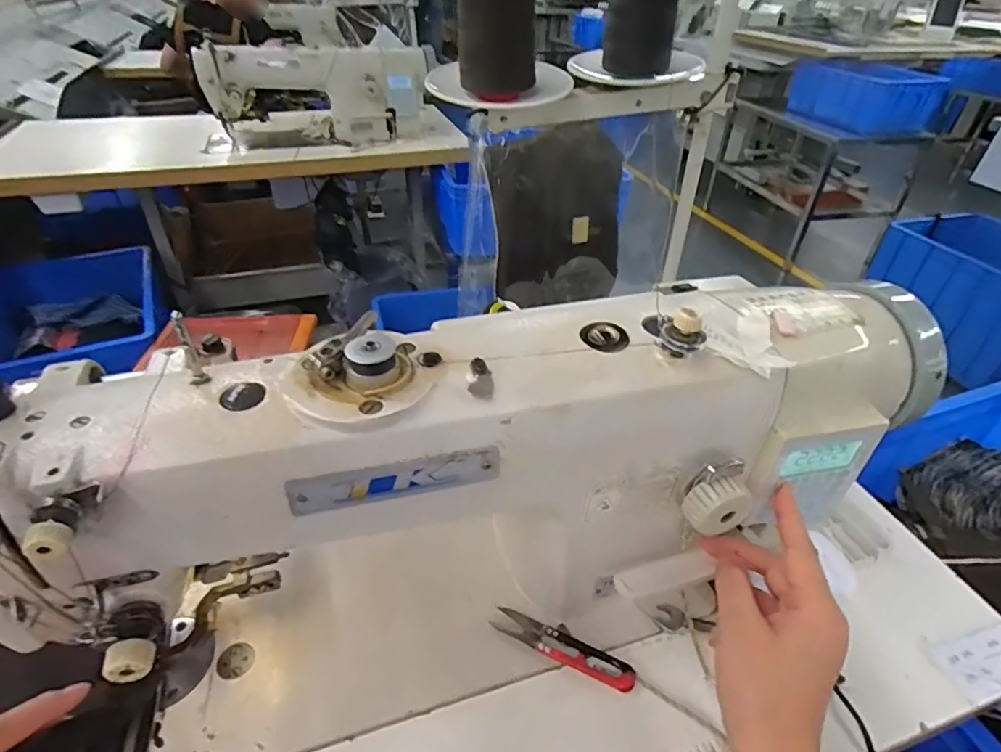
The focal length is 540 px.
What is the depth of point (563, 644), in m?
0.39
